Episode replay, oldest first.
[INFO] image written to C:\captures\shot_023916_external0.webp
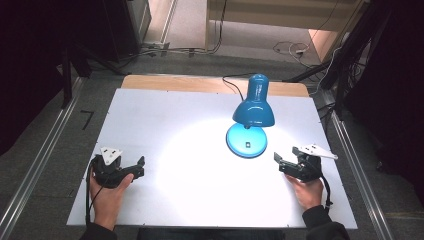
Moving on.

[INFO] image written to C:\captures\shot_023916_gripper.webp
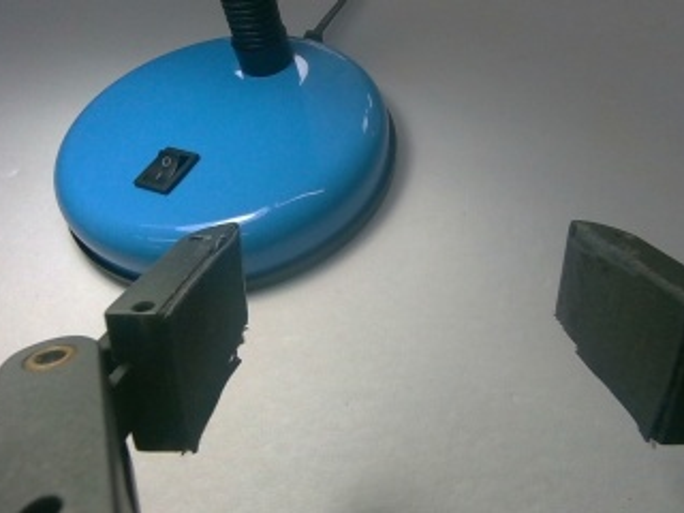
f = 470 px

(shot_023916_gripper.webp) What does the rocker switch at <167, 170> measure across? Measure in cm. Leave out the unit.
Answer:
2.0
